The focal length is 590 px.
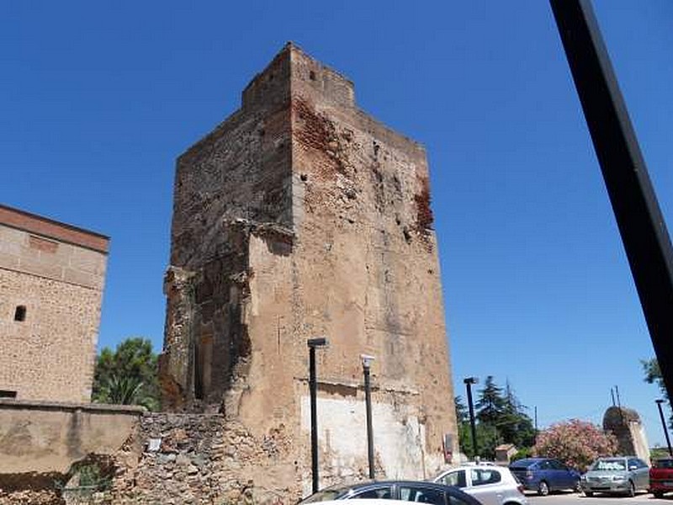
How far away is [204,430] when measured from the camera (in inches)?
488

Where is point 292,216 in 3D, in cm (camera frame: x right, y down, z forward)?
(-118, -95, 1562)

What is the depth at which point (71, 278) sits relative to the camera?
2627 centimetres

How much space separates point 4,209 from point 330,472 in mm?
19351

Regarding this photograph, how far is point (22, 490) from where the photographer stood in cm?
1001

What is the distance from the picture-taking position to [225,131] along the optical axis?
19.1 m

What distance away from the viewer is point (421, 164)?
68.7 feet

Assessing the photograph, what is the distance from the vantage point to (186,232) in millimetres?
19547

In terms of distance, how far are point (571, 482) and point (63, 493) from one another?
1893cm

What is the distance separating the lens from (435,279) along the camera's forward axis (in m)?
19.7

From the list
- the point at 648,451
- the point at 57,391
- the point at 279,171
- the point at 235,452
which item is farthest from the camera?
the point at 648,451

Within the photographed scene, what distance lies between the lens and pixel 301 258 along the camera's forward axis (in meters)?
15.5

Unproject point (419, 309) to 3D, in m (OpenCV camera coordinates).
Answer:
(2.64, 1.81, 18.62)

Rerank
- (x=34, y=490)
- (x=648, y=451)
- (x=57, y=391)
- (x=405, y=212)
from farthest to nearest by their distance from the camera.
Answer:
(x=648, y=451) → (x=57, y=391) → (x=405, y=212) → (x=34, y=490)

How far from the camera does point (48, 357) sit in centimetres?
2433

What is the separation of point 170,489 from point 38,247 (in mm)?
17803

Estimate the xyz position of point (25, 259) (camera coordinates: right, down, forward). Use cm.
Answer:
(-1322, 30, 2491)

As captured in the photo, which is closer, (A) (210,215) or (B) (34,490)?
(B) (34,490)

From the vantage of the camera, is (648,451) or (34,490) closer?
(34,490)

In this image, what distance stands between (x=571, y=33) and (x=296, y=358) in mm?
12679

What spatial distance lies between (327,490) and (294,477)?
5.13m

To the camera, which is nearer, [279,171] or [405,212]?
[279,171]

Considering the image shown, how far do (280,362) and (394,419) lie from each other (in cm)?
427
